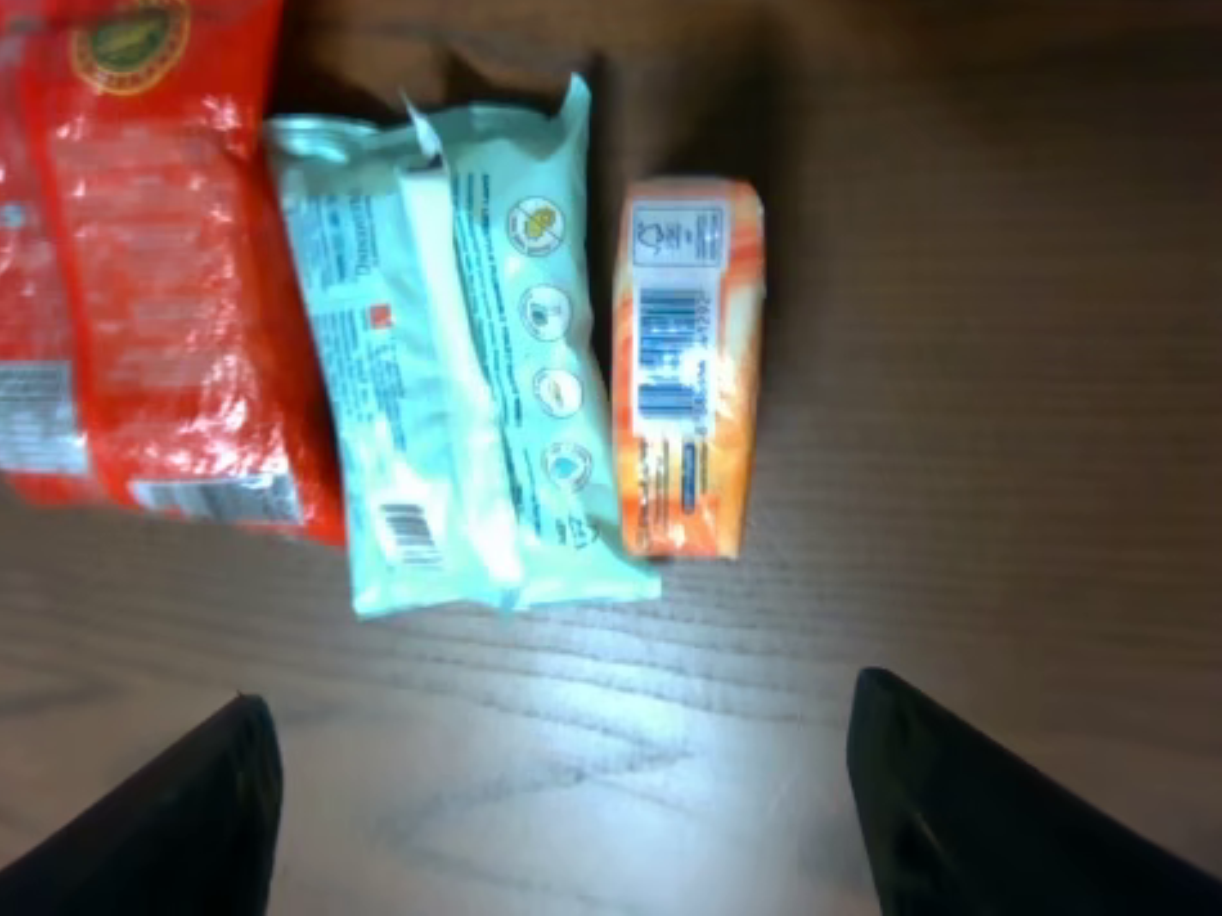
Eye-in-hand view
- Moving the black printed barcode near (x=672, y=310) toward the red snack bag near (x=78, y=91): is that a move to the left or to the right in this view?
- left
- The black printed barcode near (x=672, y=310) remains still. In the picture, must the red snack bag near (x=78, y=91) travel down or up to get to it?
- down
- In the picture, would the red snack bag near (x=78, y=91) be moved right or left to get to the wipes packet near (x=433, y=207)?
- right
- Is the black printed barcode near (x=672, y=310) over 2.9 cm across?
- no
